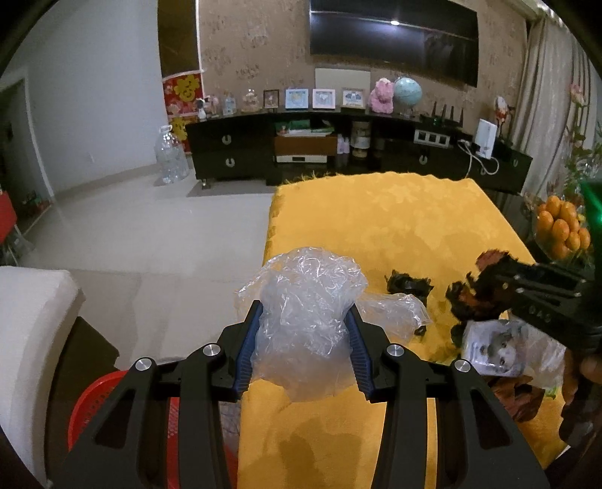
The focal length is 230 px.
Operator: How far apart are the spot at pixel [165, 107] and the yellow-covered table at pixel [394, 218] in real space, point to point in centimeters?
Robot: 188.4 centimetres
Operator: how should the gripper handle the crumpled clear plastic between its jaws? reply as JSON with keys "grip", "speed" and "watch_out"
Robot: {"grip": "close fully on a bunched part, since it is thin and squashes easily", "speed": "slow and steady", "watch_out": "loose film may snag on the jaws or drag nearby items"}
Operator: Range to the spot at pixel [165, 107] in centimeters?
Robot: 133.4 centimetres
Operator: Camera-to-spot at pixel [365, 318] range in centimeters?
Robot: 12.0 centimetres
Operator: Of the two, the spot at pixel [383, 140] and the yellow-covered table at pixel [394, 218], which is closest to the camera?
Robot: The yellow-covered table at pixel [394, 218]
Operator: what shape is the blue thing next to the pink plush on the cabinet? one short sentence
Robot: It's round like a ball, and looks like a globe.
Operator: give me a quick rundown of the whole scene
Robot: It's a living room with a table under a yellow cloth, holding crumpled clear plastic, dark crumpled pieces and a bowl of orange fruit. A black cabinet with framed pictures and ornaments stands at the back under a wall-mounted TV. There's a pale seat and a red basket at lower left, and a second dark gripper or tool coming in from the right.
